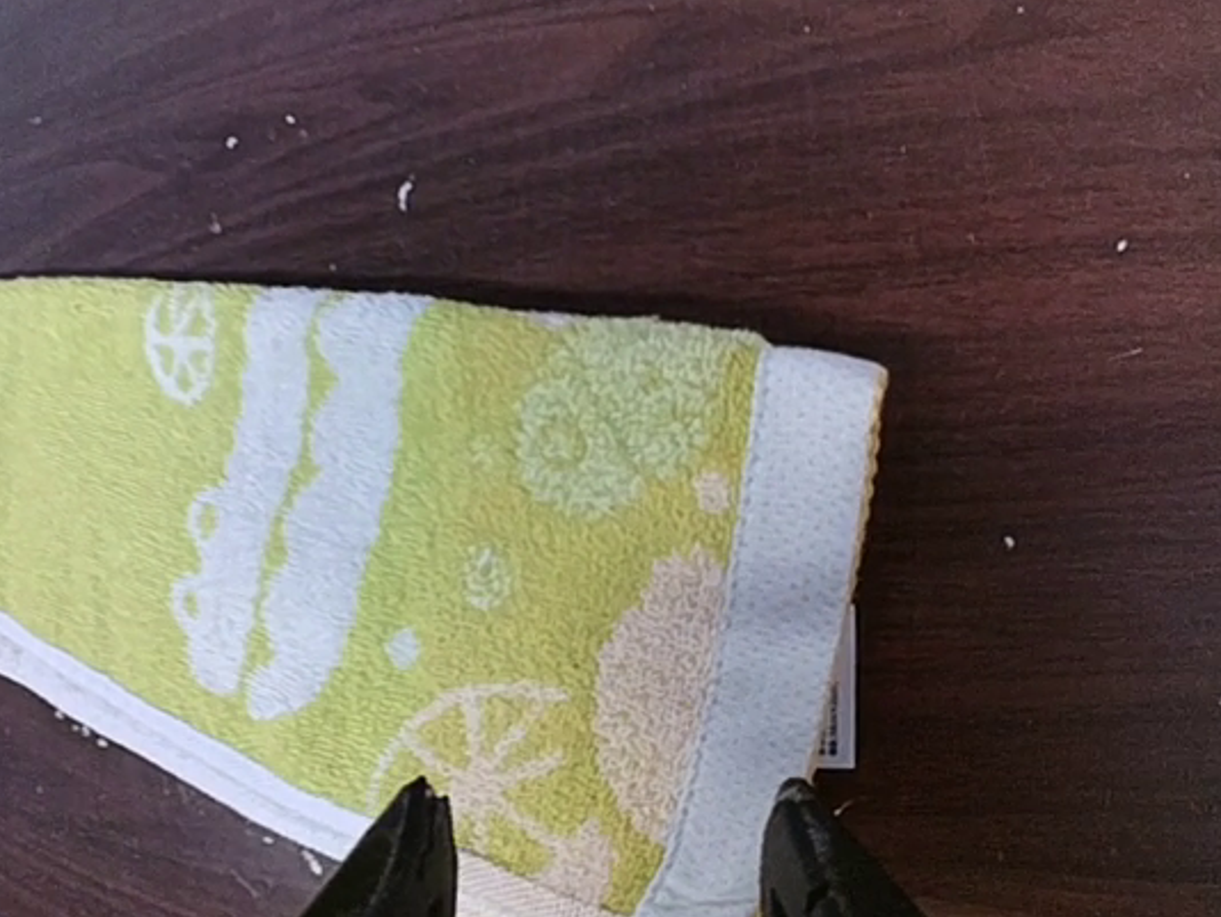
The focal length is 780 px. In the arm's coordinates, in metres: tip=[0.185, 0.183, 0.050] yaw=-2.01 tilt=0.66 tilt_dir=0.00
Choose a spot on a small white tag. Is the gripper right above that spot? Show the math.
Small white tag: pixel (838, 751)
Spot straight below the gripper: (662, 758)
Gap right in the picture ≈ 0.029 m
Gap up in the picture ≈ -0.002 m
Picture right, in the arm's axes = (cos(yaw), sin(yaw)) = (cos(-2.01), sin(-2.01)) = (-0.425, -0.905)
Picture up, in the arm's axes = (-sin(yaw), cos(yaw)) = (0.905, -0.425)
Move = gap right × picture right + gap up × picture up = 0.029 × (-0.425, -0.905) + (-0.002) × (0.905, -0.425) = (-0.014, -0.025) m
Goal = tip + move = (0.185, 0.183) + (-0.014, -0.025) = (0.171, 0.158) m
Distance to move = √((-0.014)² + (-0.025)²) = 0.029 m
Lined up (within 0.02 m)? 0.029 ≥ 0.02, so no
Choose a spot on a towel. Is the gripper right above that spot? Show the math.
Towel: pixel (330, 547)
Spot straight below the gripper: (662, 758)
Gap right in the picture ≈ -0.071 m
Gap up in the picture ≈ 0.036 m
Picture right, in the arm's axes = (cos(yaw), sin(yaw)) = (cos(-2.01), sin(-2.01)) = (-0.425, -0.905)
Picture up, in the arm's axes = (-sin(yaw), cos(yaw)) = (0.905, -0.425)
Move = gap right × picture right + gap up × picture up = -0.071 × (-0.425, -0.905) + 0.036 × (0.905, -0.425) = (0.063, 0.049) m
Goal = tip + move = (0.185, 0.183) + (0.063, 0.049) = (0.248, 0.232) m
Distance to move = √(0.063² + 0.049²) = 0.080 m
Lined up (within 0.02 m)? 0.080 ≥ 0.02, so no
